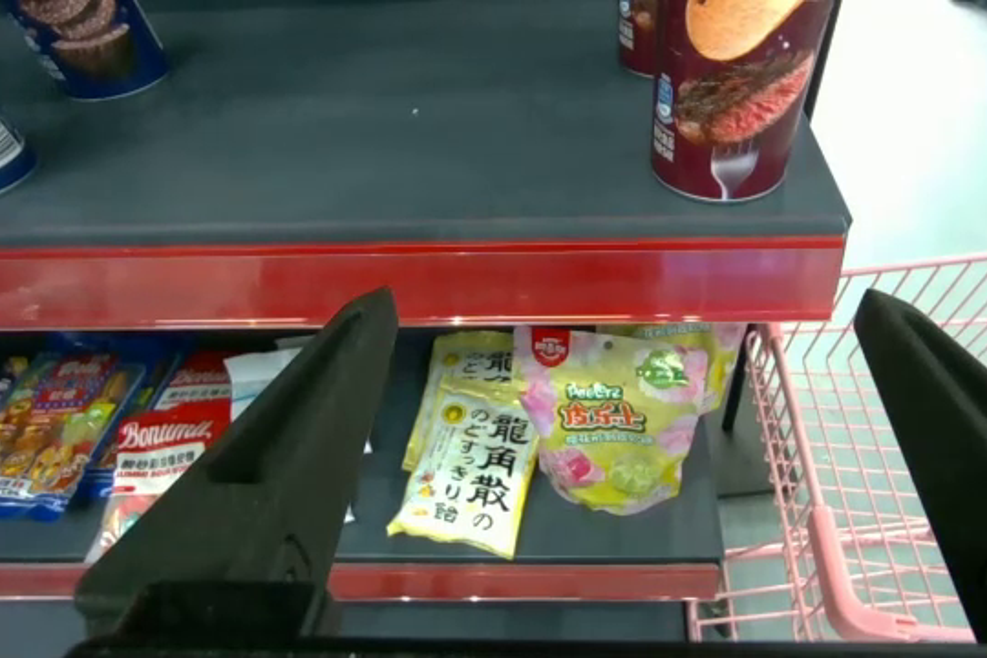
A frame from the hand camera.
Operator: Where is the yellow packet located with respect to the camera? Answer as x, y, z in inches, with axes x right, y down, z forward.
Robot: (1.3, 2.1, 20.5)
